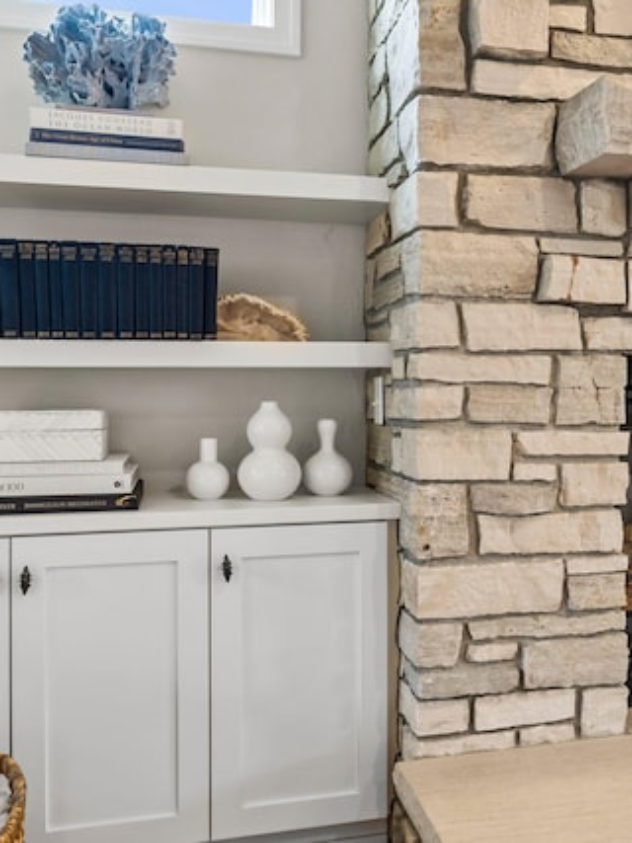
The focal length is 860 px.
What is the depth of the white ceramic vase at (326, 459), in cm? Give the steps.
Endpoints: (324, 418), (328, 497)
Physical size ≈ 18.9 cm
Apparent size = sqrt((328 - 324)^2 + (497 - 418)^2) = 79 px
Distance = focal length * physical size / apparent size = 860 * 18.9 / 79 = 205.7 cm
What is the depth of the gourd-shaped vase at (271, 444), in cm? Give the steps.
Endpoints: (269, 401), (269, 501)
Physical size ≈ 23.4 cm
Apparent size = 501 - 401 = 100 px
Distance = focal length * physical size / apparent size = 860 * 23.4 / 100 = 201.2 cm
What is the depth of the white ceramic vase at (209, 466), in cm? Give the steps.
Endpoints: (207, 437), (207, 501)
Physical size ≈ 14.9 cm
Apparent size = 501 - 437 = 64 px
Distance = focal length * physical size / apparent size = 860 * 14.9 / 64 = 200.2 cm
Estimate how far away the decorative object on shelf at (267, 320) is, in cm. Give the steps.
Endpoints: (216, 325), (305, 326)
Physical size ≈ 21.4 cm
Apparent size = sqrt((305 - 216)^2 + (326 - 325)^2) = 89 px
Distance = focal length * physical size / apparent size = 860 * 21.4 / 89 = 206.8 cm
